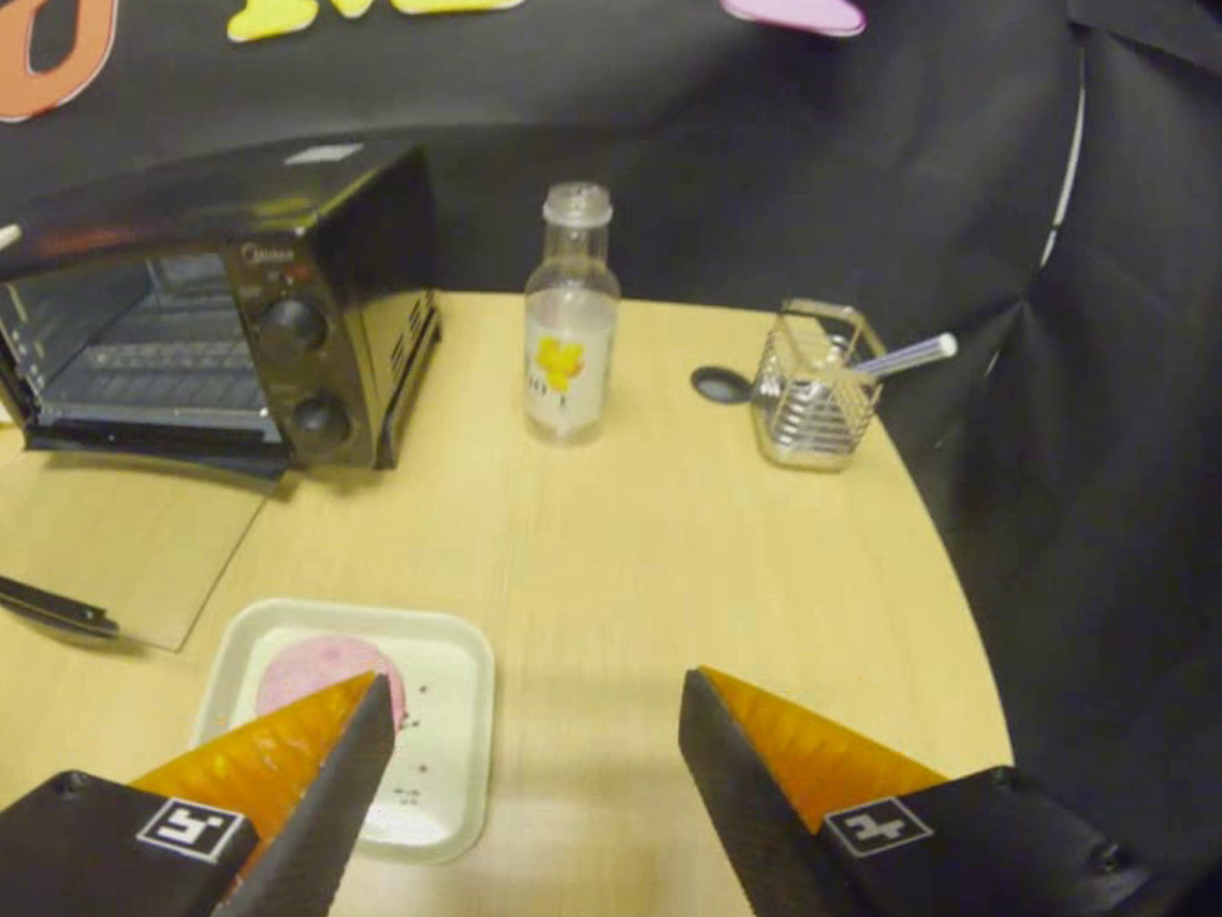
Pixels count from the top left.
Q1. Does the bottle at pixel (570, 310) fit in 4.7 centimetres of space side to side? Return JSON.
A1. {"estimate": false}

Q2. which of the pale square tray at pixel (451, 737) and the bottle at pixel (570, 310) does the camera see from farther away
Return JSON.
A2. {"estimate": "bottle"}

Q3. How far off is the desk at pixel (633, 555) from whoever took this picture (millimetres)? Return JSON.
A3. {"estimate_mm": 381}

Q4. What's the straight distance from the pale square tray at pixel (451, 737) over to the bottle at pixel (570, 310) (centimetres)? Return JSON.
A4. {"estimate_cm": 30.1}

